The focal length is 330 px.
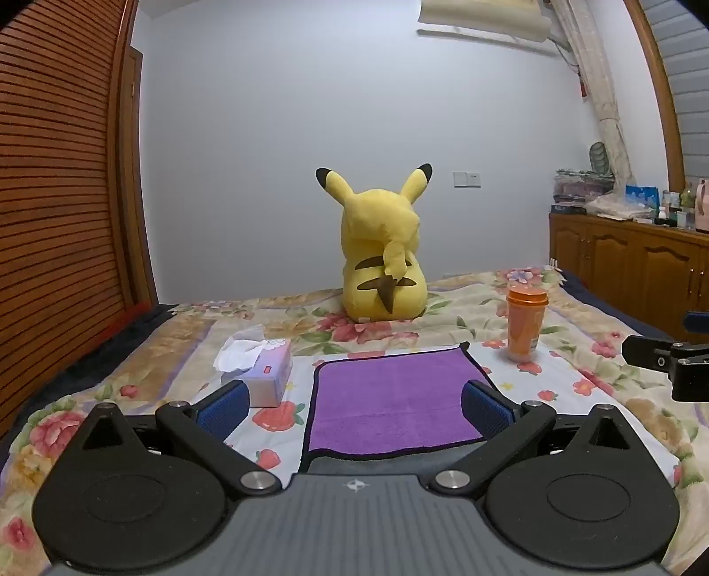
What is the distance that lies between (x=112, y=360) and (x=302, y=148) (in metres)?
1.501

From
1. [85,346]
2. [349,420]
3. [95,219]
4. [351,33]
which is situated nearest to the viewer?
[349,420]

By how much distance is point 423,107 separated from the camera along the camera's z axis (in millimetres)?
1640

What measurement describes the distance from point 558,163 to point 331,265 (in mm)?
1647

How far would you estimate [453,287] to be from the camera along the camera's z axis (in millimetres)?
1113

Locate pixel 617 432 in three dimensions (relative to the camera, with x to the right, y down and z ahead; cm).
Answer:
(7.4, 3.6, 6.7)

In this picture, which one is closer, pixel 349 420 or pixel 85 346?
pixel 349 420

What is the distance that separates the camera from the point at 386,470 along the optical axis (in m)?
0.334

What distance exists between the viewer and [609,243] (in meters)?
1.314

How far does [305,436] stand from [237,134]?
5.845ft

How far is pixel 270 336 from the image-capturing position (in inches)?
33.47

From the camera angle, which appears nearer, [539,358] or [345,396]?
[345,396]

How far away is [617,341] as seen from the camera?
61.3 cm

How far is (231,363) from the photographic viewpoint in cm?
49.6

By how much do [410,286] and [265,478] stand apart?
83.0 centimetres

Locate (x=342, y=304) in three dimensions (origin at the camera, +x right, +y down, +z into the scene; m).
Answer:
(-0.048, -0.008, 1.025)

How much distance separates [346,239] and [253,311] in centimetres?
38.5

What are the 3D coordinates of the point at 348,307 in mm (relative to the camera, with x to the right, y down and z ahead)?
(-26, 0, 910)

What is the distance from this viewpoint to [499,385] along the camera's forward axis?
19.98 inches

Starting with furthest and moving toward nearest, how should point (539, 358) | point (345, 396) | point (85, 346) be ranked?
1. point (85, 346)
2. point (539, 358)
3. point (345, 396)

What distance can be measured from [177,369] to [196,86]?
180.4cm

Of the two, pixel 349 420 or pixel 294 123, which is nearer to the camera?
pixel 349 420

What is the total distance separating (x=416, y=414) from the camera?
45.3 cm
